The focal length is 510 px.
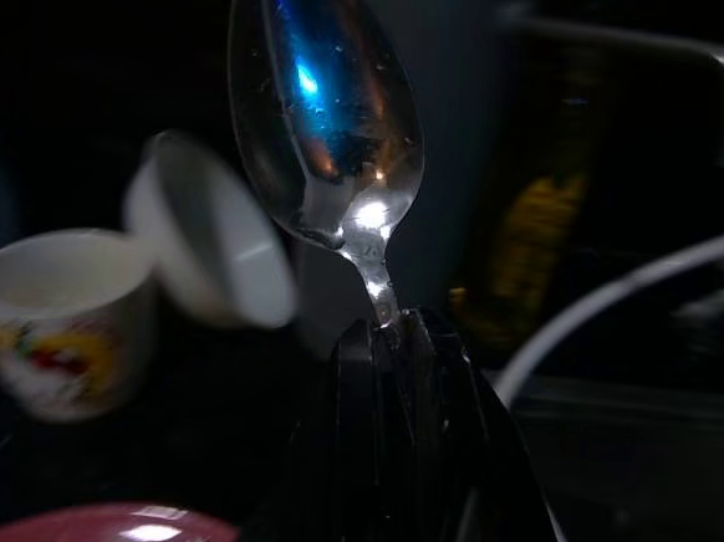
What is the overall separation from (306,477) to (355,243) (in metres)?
0.07

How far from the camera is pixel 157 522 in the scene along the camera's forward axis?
0.22 meters

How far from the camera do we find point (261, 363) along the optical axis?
346mm

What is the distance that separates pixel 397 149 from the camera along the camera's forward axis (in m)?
0.12

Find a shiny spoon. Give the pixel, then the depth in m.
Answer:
(326, 129), 0.118 m

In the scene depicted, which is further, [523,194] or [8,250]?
[523,194]

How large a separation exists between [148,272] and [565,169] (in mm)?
264

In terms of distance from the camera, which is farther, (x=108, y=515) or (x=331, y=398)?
(x=108, y=515)

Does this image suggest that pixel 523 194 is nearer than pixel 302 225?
No

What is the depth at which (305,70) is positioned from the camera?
0.12 metres

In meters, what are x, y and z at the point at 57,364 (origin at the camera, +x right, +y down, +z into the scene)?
(-0.151, 0.047, 0.248)

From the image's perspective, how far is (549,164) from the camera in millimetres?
327

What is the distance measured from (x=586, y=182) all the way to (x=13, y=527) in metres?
0.36

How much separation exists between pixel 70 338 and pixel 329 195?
0.19m

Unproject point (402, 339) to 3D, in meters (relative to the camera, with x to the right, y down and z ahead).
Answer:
(0.008, 0.013, 0.096)

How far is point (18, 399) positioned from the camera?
28.6 cm

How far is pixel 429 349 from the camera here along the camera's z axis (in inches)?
3.35

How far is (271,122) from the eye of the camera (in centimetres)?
12.3
